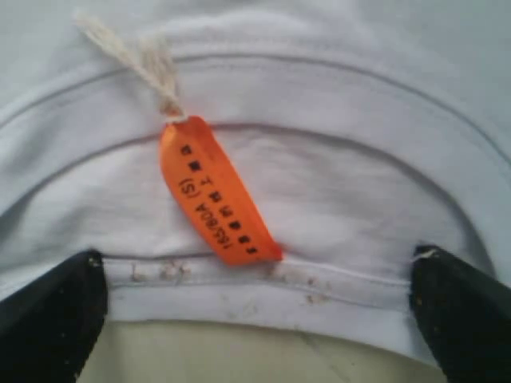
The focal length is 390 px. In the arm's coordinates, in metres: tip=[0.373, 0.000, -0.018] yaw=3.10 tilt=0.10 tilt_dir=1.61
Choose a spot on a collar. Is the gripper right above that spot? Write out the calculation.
Collar: pixel (319, 300)
Spot straight below the gripper: (259, 276)
Gap right in the picture ≈ 0.019 m
Gap up in the picture ≈ -0.009 m
Picture right, in the arm's axes = (cos(yaw), sin(yaw)) = (cos(3.10), sin(3.10)) = (-0.999, 0.042)
Picture up, in the arm's axes = (-sin(yaw), cos(yaw)) = (-0.042, -0.999)
Move = gap right * picture right + gap up * picture up = 0.019 * (-0.999, 0.042) + (-0.009) * (-0.042, -0.999) = (-0.019, 0.010) m
Target = tip + move = (0.373, 0.000) + (-0.019, 0.010) = (0.354, 0.010) m
Distance to move = sqrt((-0.019)^2 + 0.010^2) = 0.021 m
Lined up (within 0.02 m)? 0.021 >= 0.02, so no
